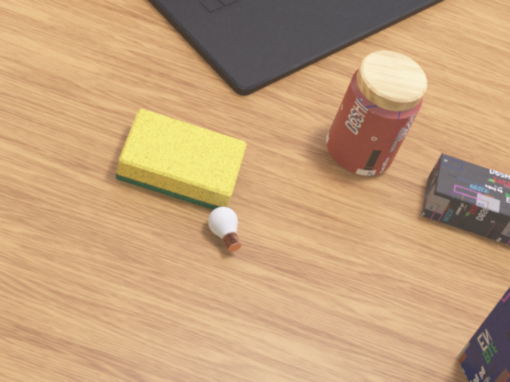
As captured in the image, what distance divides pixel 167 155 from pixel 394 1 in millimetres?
337

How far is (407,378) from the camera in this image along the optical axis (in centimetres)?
86.0

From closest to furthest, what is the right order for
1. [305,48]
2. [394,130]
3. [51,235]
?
1. [51,235]
2. [394,130]
3. [305,48]

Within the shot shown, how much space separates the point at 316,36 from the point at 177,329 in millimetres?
354

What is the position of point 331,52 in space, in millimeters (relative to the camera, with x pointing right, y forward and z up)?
(73, 1053, 133)

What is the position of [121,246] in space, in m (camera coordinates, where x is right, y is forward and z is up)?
(-0.106, 0.874, -0.044)

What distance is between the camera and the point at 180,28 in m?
1.02

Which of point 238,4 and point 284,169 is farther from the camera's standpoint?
point 238,4

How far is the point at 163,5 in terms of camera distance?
3.393 ft

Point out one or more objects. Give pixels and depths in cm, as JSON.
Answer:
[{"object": "jar", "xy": [376, 112], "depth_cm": 91.0}, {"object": "sponge", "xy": [180, 160], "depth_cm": 90.6}]

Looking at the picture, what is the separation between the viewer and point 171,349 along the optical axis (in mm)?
828

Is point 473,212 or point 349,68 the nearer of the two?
point 473,212

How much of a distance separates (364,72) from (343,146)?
7.7 centimetres

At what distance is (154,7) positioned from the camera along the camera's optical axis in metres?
1.04

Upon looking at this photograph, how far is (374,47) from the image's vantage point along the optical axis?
1.08 meters

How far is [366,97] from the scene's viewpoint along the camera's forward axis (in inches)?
35.77

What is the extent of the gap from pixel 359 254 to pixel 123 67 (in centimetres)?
27.2

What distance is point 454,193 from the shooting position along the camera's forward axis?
938mm
